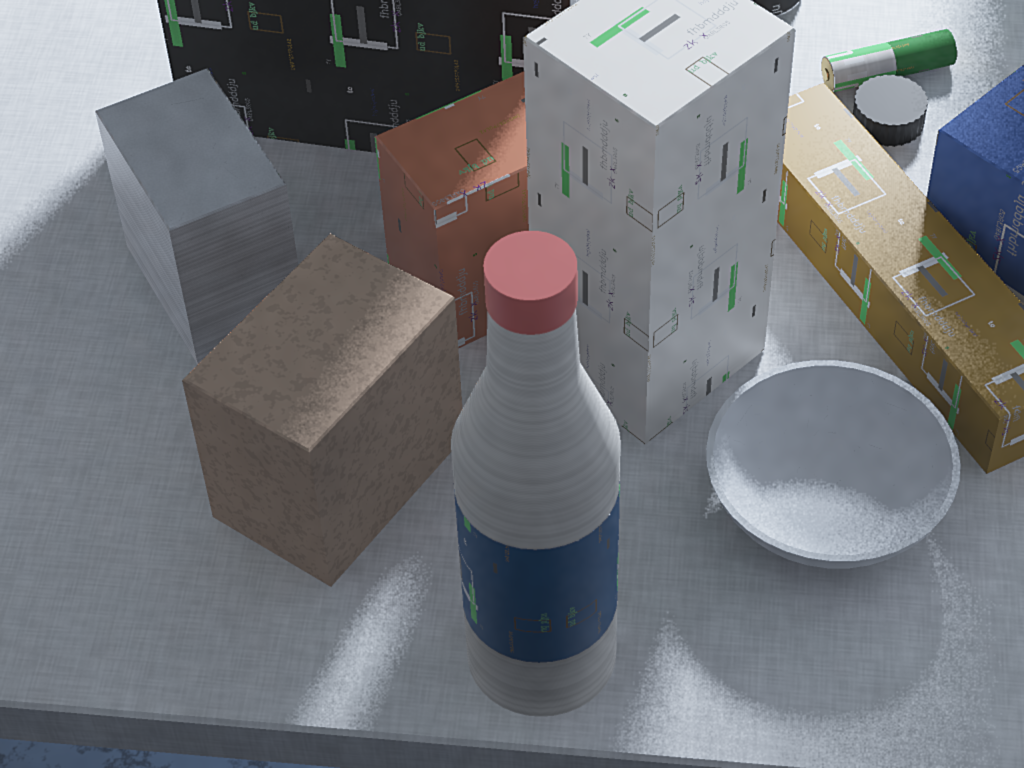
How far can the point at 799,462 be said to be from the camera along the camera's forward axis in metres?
0.932

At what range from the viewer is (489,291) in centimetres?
70.1

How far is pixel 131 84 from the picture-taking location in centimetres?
109.8

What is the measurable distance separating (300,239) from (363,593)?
203 millimetres

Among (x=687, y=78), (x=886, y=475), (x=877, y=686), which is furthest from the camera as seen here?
(x=886, y=475)

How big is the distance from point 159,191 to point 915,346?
330 mm

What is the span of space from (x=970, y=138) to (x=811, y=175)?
0.077 metres

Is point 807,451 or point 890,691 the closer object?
point 890,691

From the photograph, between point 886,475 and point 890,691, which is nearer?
point 890,691

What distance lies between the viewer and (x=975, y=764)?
0.844 m

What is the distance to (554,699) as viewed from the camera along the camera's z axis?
2.797 ft

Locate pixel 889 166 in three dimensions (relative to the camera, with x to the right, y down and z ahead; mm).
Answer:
(171, -99, 994)

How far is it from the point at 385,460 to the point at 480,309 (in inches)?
4.26

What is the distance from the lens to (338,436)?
0.846 m

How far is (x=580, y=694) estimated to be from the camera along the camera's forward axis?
2.811ft

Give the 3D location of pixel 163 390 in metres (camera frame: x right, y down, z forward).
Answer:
(-0.155, 0.003, 0.972)

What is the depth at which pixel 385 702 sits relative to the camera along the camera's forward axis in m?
0.868

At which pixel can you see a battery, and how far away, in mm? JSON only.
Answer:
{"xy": [889, 59], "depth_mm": 1071}
